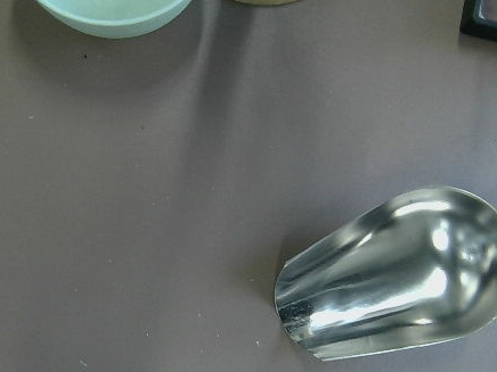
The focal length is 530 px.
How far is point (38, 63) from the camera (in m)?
0.37
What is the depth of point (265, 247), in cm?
36.4
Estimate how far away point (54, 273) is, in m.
0.36
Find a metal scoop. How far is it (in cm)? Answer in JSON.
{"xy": [397, 278], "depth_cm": 33.9}
